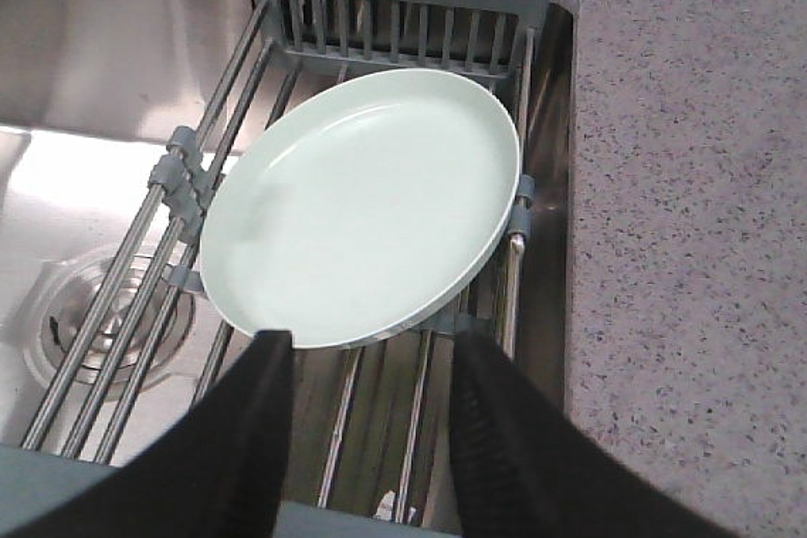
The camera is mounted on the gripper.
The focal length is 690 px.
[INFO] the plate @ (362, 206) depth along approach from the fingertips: 25.5 centimeters.
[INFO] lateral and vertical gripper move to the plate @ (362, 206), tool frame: Left by 0.6 centimeters and down by 6.7 centimeters.
